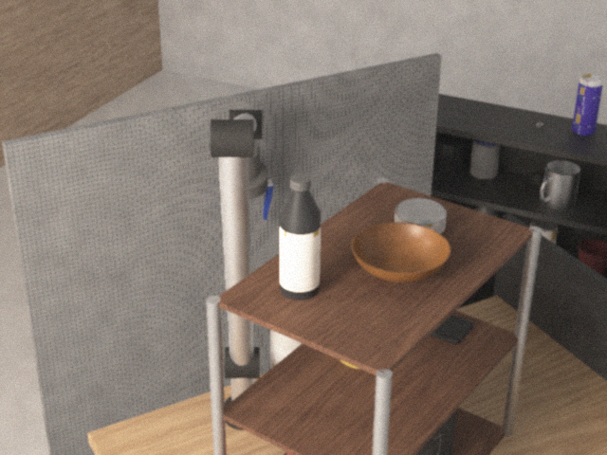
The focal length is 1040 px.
Q1. how far away is the bottle at 300,242 from the can at 421,213
(in centimetres) Round it.
A1. Approximately 29cm

Q2. Length of the straight line joining the bowl at 400,251 and the point at 229,18? (in centimetres) Round it.
A2. Approximately 395cm

Q3. How far from the camera would you say the can at 421,213 is? (in centimetres) Round it.
A3. Approximately 171cm

